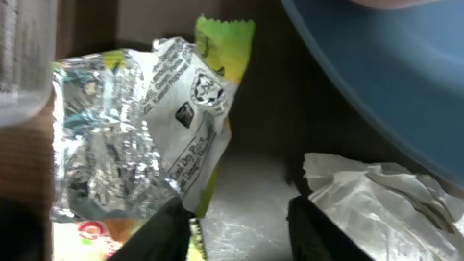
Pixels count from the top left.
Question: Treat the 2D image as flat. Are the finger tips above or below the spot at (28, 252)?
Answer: Above.

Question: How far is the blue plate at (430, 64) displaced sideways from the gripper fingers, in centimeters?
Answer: Right: 7.5 cm.

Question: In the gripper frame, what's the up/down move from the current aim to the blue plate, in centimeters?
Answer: Up: 3.3 cm.

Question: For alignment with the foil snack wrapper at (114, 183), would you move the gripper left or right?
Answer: Left.

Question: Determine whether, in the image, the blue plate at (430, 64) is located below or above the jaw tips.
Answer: Above.

